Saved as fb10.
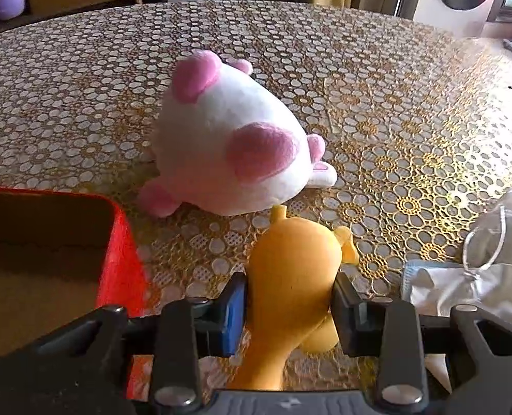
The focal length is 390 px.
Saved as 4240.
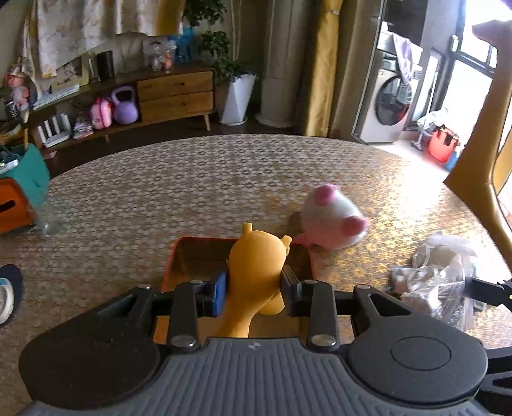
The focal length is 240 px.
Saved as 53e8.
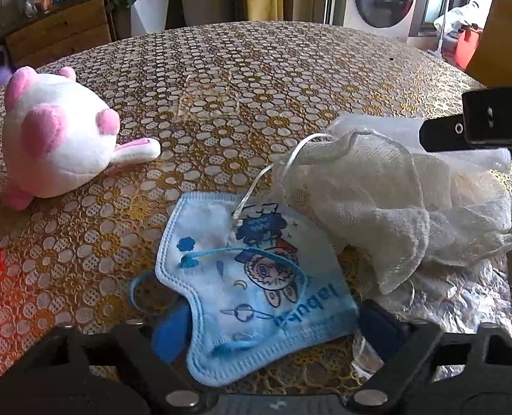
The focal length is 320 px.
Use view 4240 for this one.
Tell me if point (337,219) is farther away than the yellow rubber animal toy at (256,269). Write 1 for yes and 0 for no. 1
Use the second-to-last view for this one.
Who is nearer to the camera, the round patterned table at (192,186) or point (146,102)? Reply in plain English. Looks like the round patterned table at (192,186).
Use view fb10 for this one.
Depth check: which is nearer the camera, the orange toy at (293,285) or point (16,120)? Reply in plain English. The orange toy at (293,285), it seems.
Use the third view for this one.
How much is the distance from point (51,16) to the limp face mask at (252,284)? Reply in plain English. ~156.9 cm
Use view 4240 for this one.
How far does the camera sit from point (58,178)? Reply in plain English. Somewhere near 47.5 cm.
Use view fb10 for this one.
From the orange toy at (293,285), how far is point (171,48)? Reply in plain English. Around 36.6 cm, point to point.
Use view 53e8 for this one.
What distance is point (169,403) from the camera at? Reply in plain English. 5.4 cm, roughly.
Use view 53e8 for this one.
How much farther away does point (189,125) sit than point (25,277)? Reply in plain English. Around 10.1 cm, I think.
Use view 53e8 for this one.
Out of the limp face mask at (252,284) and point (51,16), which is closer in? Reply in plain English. Closer: the limp face mask at (252,284)
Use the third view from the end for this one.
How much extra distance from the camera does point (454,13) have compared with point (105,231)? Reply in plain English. 133.4 cm behind.
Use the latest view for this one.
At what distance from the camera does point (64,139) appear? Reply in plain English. 16.5 cm.
